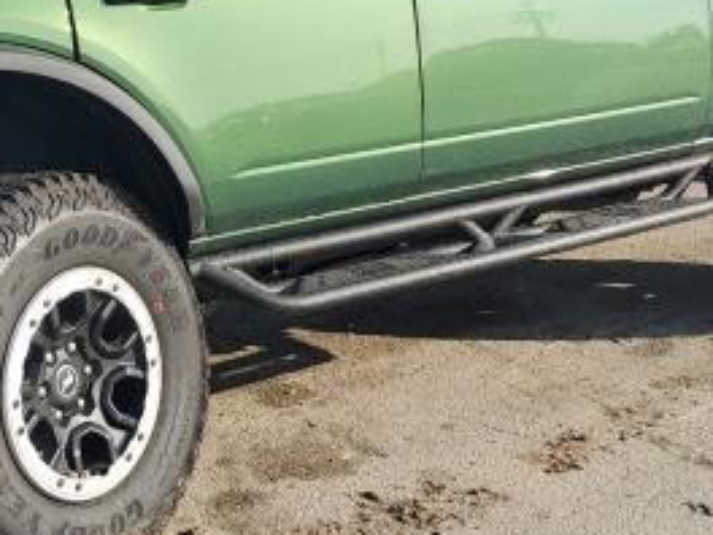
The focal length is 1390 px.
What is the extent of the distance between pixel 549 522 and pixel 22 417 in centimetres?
131

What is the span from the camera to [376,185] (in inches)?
146

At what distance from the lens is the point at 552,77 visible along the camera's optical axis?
3.99 metres

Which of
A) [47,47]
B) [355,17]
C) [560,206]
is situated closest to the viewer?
[47,47]

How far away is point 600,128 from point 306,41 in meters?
1.15

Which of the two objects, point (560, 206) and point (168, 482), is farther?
point (560, 206)

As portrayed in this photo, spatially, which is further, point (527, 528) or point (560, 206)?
point (560, 206)

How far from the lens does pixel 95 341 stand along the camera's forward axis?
10.1 feet

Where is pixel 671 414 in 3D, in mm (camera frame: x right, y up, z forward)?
(874, -407, 4122)

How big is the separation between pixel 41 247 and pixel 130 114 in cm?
39

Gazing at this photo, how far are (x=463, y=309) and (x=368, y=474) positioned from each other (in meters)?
1.46

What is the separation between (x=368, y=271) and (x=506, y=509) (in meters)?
0.71

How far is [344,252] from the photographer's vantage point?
12.7ft

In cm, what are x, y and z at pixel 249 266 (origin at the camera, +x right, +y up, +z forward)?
(-27, 0, 356)

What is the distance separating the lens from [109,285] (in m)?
3.05

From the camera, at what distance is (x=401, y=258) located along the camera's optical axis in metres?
3.89

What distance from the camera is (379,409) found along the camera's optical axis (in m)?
4.18

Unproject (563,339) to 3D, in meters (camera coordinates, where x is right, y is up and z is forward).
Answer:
(0.67, -0.23, 4.78)

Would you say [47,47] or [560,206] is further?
[560,206]

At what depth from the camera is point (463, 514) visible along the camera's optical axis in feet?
11.5

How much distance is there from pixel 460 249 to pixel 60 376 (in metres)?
1.37

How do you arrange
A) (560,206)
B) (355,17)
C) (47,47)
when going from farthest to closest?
(560,206) > (355,17) > (47,47)

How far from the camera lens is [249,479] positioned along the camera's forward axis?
370cm
